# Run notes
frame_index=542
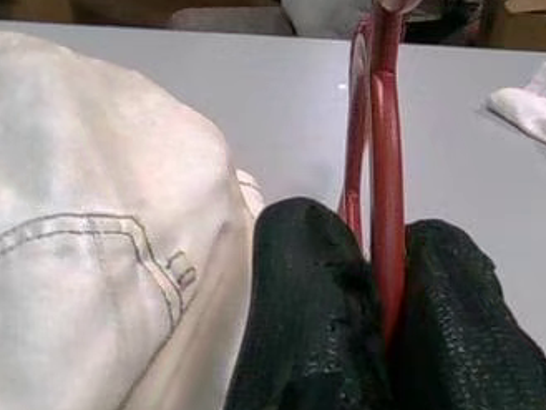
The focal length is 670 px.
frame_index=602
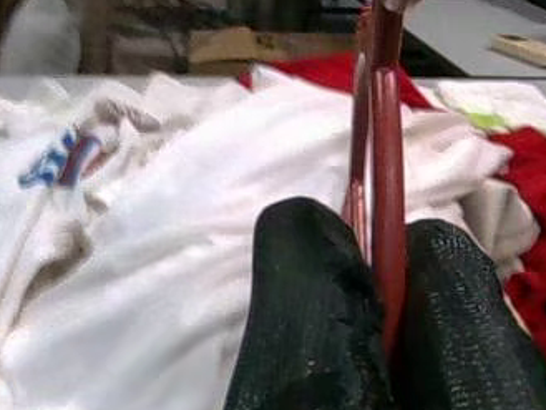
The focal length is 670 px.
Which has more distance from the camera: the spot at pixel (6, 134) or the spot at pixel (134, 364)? Of the spot at pixel (134, 364) and the spot at pixel (6, 134), the more remote from the camera is the spot at pixel (6, 134).
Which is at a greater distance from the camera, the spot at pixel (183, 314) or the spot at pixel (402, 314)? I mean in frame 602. When the spot at pixel (183, 314) and the spot at pixel (402, 314) are compared by camera distance, the farther is the spot at pixel (183, 314).
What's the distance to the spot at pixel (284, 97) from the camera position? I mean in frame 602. The spot at pixel (284, 97) lies at roughly 40 cm from the camera.
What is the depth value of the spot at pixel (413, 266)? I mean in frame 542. The range from the camera to the spot at pixel (413, 266) is 8 cm.
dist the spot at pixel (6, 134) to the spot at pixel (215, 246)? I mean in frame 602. The estimated distance from the spot at pixel (215, 246) to the spot at pixel (6, 134) is 40 cm.
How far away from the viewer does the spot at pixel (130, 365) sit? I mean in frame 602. Looking through the camera, the spot at pixel (130, 365) is about 27 cm away.
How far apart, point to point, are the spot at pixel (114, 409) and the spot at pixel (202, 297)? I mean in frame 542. The estimated distance from the spot at pixel (202, 297) to the spot at pixel (114, 409) is 6 cm.
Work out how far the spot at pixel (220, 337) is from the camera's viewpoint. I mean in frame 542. The distance between the lens and the spot at pixel (220, 337) is 26 cm.
